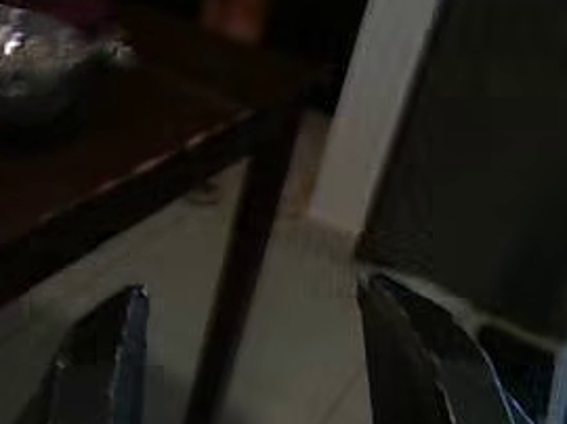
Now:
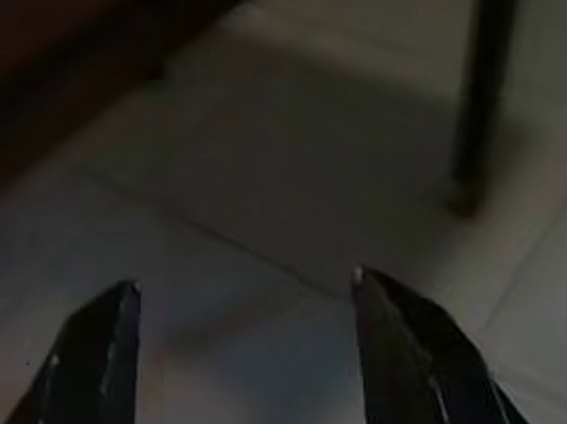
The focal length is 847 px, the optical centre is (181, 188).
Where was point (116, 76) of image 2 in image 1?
out of view
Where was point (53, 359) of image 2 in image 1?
on the gripper
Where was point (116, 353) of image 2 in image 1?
on the gripper
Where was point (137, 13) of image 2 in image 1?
out of view
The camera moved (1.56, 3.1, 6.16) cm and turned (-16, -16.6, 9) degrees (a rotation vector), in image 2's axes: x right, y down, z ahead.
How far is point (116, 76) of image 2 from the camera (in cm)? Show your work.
Match in image 1: out of view, so can't triangulate
Depth ~ 43.8 cm
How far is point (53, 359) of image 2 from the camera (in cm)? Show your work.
Match in image 1: it moves with the camera, so can't triangulate
Depth ~ 9.0 cm
